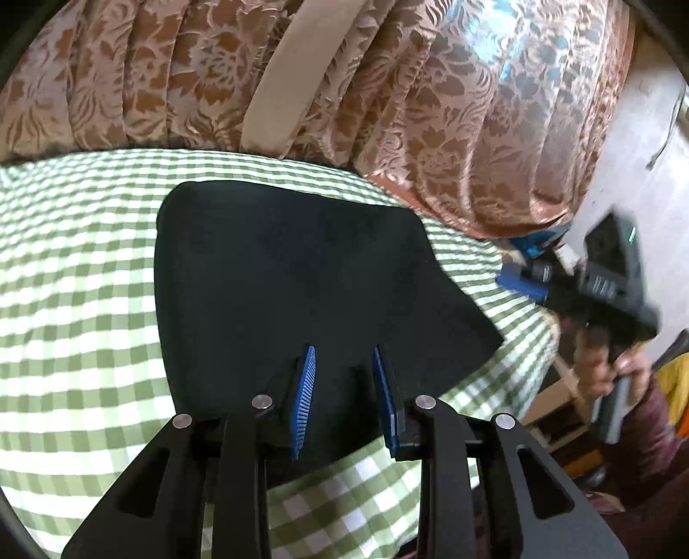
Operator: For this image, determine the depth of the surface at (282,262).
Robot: About 18.3 centimeters.
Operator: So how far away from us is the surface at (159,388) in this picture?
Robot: About 13.2 centimeters.
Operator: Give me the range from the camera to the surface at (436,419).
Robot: About 6.5 centimeters.
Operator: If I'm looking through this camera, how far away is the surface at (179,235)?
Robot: About 15.8 centimeters.
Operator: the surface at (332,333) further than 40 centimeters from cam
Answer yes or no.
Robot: No.
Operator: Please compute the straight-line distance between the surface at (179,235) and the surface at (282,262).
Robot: About 7.8 centimeters.
